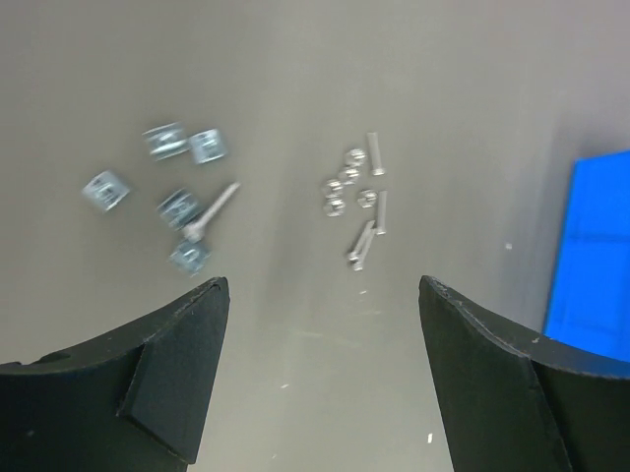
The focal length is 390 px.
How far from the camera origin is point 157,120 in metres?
0.25

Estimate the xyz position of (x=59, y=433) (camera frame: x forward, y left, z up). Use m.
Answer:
(0.059, 0.040, -0.030)

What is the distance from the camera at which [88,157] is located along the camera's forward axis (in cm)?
24.0

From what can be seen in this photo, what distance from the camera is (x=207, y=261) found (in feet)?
0.87

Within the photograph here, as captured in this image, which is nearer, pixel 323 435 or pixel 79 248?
pixel 79 248

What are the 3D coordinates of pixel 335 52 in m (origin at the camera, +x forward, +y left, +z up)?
(0.298, -0.012, 0.144)

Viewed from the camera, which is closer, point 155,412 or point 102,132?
point 155,412

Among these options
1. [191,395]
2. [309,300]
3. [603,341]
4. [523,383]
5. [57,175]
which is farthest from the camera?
[603,341]

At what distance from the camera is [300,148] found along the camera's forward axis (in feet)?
0.95

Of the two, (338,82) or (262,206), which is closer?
(262,206)

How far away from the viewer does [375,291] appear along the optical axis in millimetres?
309

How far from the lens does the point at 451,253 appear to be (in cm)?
33.4

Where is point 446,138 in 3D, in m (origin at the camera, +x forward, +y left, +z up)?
(0.333, -0.110, 0.086)

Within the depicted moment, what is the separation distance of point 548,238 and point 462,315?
33.0 cm

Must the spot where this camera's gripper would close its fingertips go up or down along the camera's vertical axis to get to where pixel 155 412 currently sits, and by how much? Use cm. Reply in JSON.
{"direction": "down", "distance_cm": 2.0}

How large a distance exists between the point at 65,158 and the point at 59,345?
0.379 feet

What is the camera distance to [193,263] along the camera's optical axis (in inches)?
10.17

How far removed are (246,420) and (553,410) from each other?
9.94 inches

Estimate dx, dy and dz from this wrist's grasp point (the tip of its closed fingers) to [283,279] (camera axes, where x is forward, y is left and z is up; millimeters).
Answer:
(134, 27, -13)

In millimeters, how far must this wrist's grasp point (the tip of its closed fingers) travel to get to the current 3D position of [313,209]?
148

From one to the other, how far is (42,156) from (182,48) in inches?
4.46

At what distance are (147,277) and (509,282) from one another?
309 mm

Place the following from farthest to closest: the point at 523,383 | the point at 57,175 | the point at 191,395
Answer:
the point at 57,175 > the point at 191,395 > the point at 523,383

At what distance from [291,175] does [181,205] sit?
3.20 inches

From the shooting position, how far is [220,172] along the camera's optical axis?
26.8cm

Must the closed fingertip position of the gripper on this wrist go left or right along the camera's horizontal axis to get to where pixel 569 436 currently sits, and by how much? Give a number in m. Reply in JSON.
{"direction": "right", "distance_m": 0.038}

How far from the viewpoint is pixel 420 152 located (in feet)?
1.06
